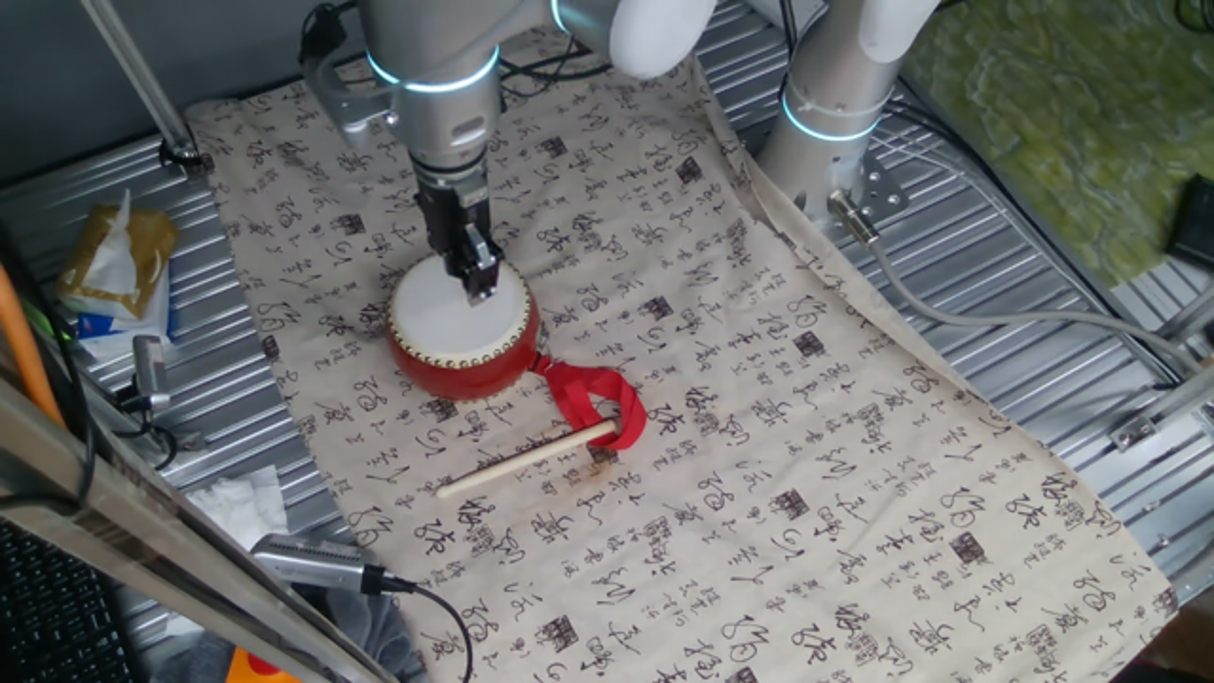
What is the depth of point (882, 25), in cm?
90.6
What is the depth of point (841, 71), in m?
0.987
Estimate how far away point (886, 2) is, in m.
0.876
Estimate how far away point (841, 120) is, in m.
1.050
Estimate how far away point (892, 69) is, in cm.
99.5
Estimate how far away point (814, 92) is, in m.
1.031
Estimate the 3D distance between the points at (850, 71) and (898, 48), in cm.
5.4
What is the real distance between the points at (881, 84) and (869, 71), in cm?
3.6
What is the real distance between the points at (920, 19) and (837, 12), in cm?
8.9
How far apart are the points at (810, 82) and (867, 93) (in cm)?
6.6
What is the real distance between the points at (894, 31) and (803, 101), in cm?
15.3
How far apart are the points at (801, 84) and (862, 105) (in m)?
0.075
